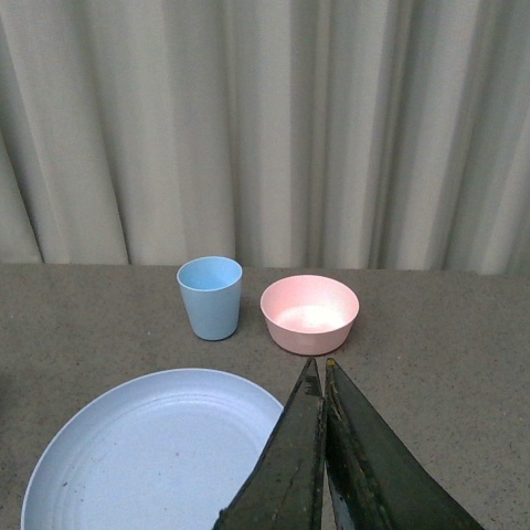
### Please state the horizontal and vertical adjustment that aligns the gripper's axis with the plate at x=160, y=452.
11.0 centimetres to the left, then 27.1 centimetres down.

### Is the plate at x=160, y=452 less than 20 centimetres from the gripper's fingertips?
Nope.

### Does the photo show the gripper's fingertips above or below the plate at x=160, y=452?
Above.

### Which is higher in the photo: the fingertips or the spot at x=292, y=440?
The fingertips.

